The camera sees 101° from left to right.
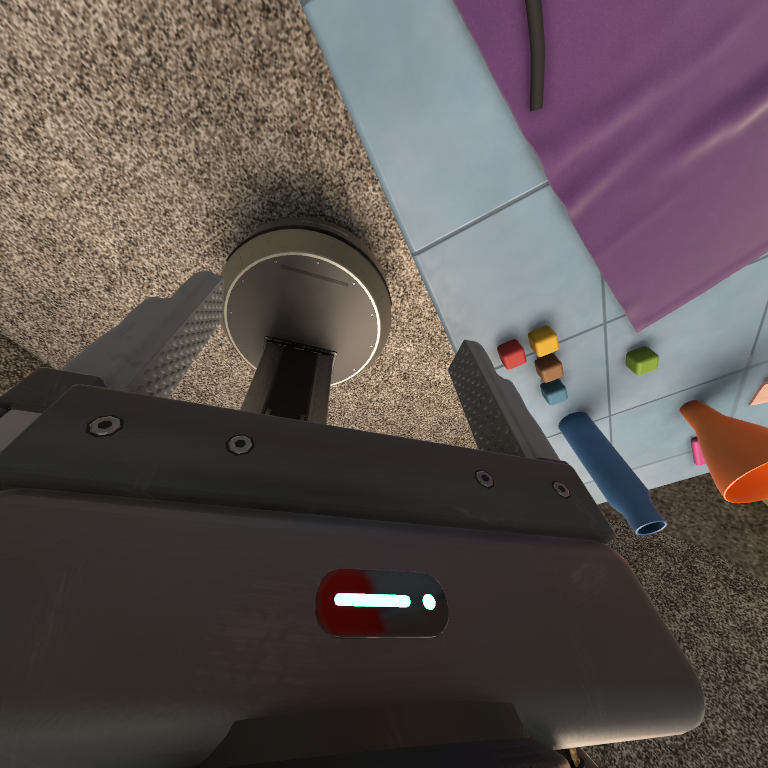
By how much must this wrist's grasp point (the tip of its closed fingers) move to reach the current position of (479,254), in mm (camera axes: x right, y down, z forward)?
(142, -145, 269)

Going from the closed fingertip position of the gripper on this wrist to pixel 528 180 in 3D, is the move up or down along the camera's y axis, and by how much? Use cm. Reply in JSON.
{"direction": "up", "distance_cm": 21.1}

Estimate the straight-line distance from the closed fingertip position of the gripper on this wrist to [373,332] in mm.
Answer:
873

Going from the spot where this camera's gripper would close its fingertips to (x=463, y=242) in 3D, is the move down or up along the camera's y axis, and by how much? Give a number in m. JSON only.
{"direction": "up", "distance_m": 0.156}

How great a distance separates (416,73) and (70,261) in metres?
1.312

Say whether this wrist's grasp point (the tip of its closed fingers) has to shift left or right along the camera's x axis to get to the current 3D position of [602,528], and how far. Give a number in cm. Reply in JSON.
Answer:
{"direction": "right", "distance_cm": 6.4}

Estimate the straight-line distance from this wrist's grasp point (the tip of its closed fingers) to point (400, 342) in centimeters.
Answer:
120.4

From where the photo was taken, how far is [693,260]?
441 millimetres

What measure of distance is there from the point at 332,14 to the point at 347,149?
731 mm

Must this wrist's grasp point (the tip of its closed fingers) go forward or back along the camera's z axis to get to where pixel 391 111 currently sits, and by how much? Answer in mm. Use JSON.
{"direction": "forward", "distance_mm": 172}

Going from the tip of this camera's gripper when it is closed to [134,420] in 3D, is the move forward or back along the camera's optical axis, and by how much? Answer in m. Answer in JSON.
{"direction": "back", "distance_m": 0.096}

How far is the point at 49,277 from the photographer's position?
1.078 meters

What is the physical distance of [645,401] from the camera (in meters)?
0.622

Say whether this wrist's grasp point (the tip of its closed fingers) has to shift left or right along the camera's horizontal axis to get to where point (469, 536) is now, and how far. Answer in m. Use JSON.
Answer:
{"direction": "right", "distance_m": 0.031}

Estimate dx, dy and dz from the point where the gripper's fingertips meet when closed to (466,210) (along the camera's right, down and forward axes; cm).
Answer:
(11.6, -18.5, 23.4)

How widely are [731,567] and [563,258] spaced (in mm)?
1918

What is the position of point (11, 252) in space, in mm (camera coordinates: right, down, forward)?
(-1204, -425, 1022)

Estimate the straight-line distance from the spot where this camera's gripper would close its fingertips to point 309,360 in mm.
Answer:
860

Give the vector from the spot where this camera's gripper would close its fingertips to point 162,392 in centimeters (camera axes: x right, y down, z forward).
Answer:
(-4.9, 2.9, -5.7)

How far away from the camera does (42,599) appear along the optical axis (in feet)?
0.111
